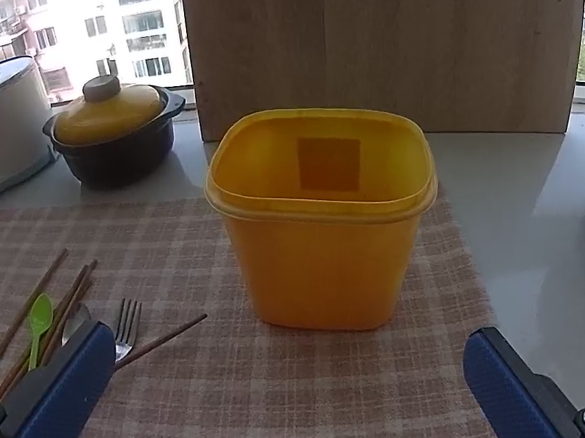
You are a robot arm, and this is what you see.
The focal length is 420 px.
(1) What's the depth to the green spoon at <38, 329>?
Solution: 31.9 centimeters
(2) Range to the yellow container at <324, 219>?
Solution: 23.0 centimeters
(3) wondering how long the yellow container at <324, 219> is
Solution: 17.1 centimeters
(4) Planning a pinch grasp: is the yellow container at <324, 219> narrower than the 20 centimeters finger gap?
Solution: Yes
